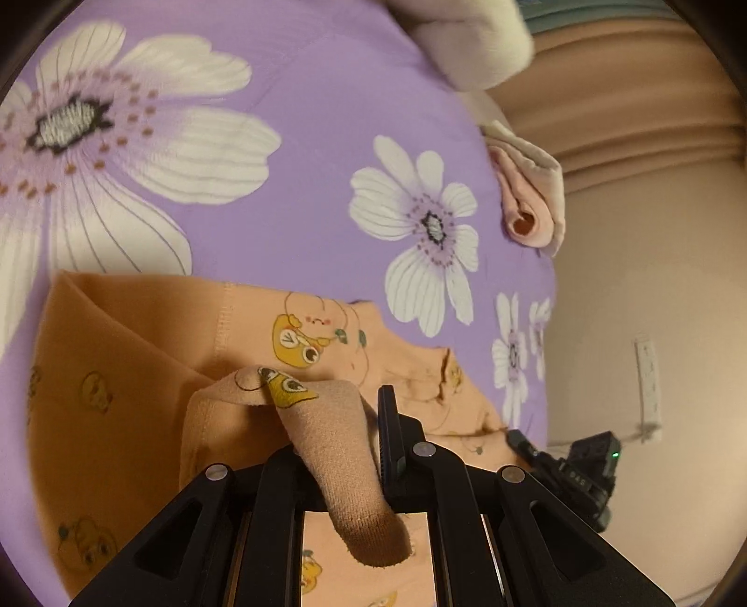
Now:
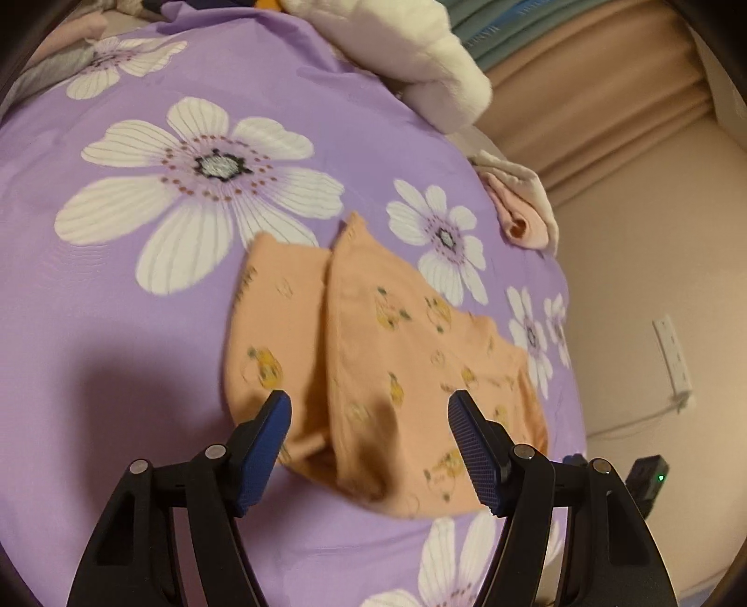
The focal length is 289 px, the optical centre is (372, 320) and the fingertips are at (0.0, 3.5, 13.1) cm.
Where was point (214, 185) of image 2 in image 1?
[40, 165]
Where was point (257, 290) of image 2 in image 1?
[42, 408]
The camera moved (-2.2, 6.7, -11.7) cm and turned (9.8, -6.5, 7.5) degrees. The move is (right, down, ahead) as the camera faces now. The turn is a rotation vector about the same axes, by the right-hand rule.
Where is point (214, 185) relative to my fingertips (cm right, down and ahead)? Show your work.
Match in image 1: (40, 165)
Lens distortion: too large to triangulate
Depth by eye ≈ 18.5 cm
Right of the camera ≈ -12.5 cm
Down from the camera ≈ -10.7 cm
Offset = (right, down, depth) − fingertips = (-12.5, -10.7, 18.5) − (0.0, 3.5, 13.1) = (-12.5, -14.2, 5.4) cm
Is that point where the fingertips would close? no
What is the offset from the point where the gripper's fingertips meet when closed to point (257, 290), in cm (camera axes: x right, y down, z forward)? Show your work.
Match in image 1: (42, 408)
Lens distortion: too large to triangulate
Depth by eye ≈ 16.3 cm
Right of the camera ≈ -6.9 cm
Down from the camera ≈ -1.8 cm
Offset = (right, down, depth) − fingertips = (-6.9, -1.8, 16.3) − (0.0, 3.5, 13.1) = (-6.9, -5.3, 3.2) cm
Is that point where the fingertips would close? no
